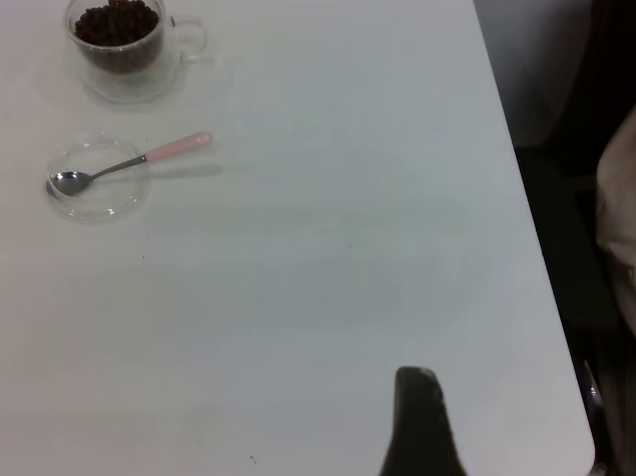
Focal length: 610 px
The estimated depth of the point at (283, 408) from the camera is 45.5 cm.
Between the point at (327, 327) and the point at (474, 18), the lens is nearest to the point at (327, 327).
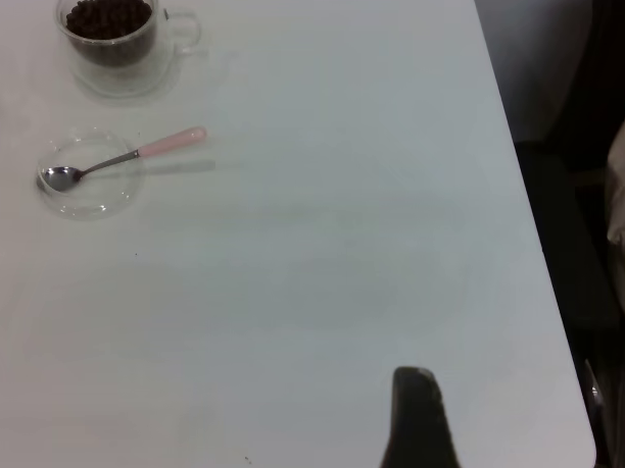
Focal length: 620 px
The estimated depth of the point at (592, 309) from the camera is 71.9 cm.
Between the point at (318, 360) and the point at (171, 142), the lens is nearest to the point at (318, 360).
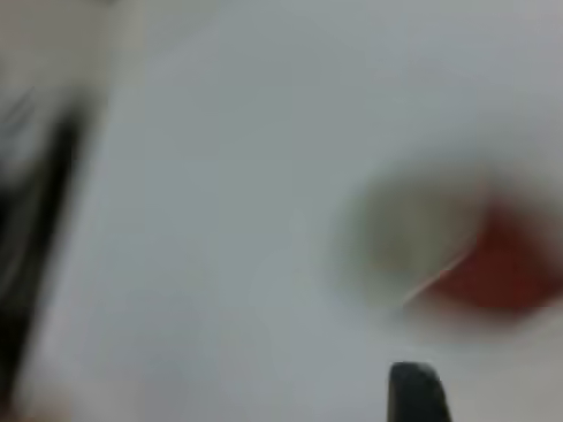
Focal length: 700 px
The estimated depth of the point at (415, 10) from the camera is 48.1 cm.
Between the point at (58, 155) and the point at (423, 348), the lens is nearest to the point at (423, 348).
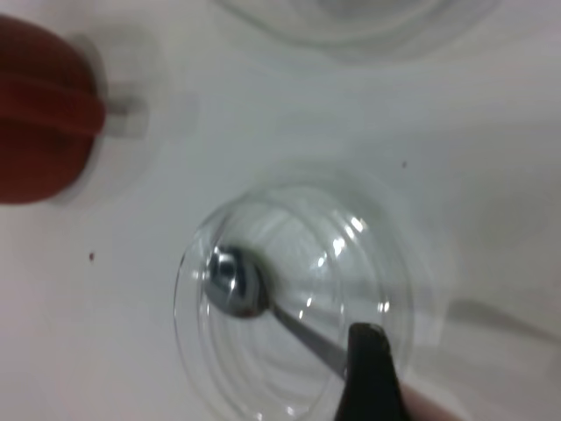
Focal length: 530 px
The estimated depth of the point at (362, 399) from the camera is 9.2 cm.
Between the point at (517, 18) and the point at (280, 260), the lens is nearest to the point at (517, 18).
